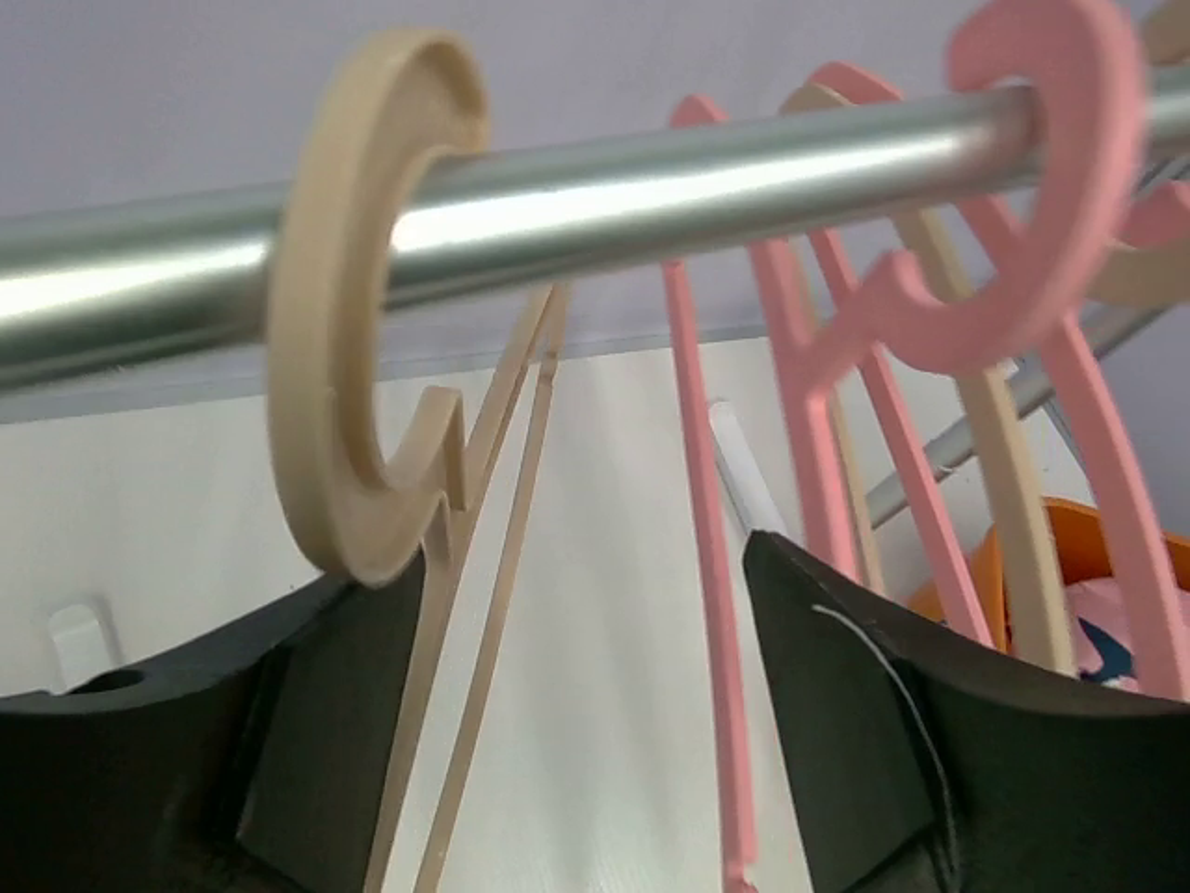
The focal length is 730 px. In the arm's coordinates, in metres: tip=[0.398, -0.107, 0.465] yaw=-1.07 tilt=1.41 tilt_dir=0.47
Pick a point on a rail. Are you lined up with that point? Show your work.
Rail: at (744, 177)
Where the gripper would land, going straight down: (463, 792)
Gap right in the image ~ 0.010 m
Gap up in the image ~ 0.035 m
Image right, in the arm's axes = (cos(yaw), sin(yaw)) = (cos(-1.07), sin(-1.07)) = (0.480, -0.877)
Image up, in the arm's axes = (-sin(yaw), cos(yaw)) = (0.877, 0.480)
Move = gap right * image right + gap up * image up = 0.010 * (0.480, -0.877) + 0.035 * (0.877, 0.480) = (0.035, 0.008) m
Goal = tip + move = (0.398, -0.107) + (0.035, 0.008) = (0.433, -0.099) m
Length of the move = sqrt(0.035**2 + 0.008**2) = 0.036 m
Lined up (within 0.02 m)? 0.036 >= 0.02, so no
